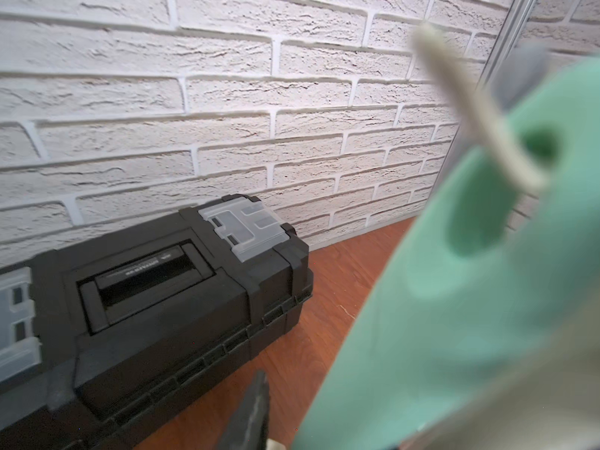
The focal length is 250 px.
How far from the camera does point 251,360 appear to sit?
401 mm

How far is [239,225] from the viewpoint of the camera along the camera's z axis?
1.222ft

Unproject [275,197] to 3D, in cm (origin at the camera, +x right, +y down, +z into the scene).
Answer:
(-5.1, -5.3, 52.4)

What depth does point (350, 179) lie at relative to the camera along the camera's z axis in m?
0.604

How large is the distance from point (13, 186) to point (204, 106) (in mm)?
249

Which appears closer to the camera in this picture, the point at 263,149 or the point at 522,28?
the point at 263,149

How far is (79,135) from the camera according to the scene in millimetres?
324

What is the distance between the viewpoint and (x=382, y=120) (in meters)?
0.557

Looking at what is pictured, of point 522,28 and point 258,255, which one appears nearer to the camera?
point 258,255

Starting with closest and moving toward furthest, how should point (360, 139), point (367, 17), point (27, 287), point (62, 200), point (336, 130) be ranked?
1. point (27, 287)
2. point (62, 200)
3. point (367, 17)
4. point (336, 130)
5. point (360, 139)

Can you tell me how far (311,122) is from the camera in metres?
0.476

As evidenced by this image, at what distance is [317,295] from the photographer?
1.681ft

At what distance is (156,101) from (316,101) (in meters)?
0.254

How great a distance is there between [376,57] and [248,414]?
54.6 centimetres

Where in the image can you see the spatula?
(495,292)

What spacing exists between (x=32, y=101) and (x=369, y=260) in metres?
0.597

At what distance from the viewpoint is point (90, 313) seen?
0.252 metres

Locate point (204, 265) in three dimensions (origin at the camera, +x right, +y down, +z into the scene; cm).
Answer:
(-11.6, 4.7, 31.1)
